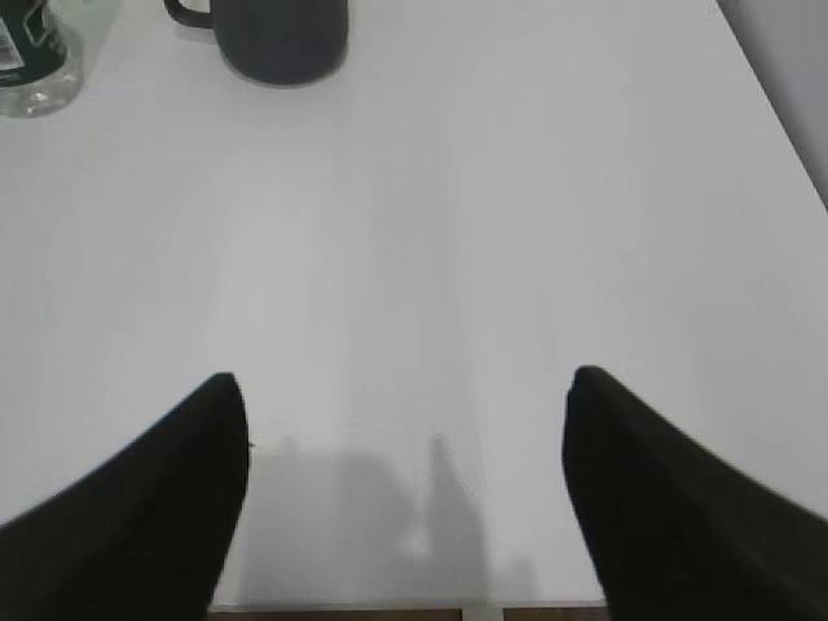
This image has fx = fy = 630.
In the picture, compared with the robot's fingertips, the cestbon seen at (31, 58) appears higher.
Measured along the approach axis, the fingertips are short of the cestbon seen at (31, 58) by 29 cm.
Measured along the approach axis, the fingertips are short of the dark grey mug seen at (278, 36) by 31 cm.
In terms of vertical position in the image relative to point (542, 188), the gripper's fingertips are further down.
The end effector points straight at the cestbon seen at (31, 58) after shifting 21 cm left and 4 cm up.
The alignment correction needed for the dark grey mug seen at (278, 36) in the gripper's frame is 7 cm left and 5 cm up.
